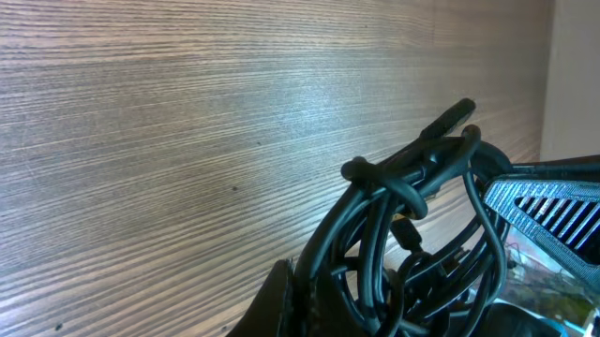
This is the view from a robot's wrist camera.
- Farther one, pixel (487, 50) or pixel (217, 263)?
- pixel (487, 50)
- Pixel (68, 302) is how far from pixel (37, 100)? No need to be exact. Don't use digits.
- one hundred thirty-five millimetres
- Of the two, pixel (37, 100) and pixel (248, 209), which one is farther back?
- pixel (248, 209)
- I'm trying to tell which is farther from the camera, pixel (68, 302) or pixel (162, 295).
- pixel (162, 295)
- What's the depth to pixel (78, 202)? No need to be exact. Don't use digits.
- two hundred millimetres
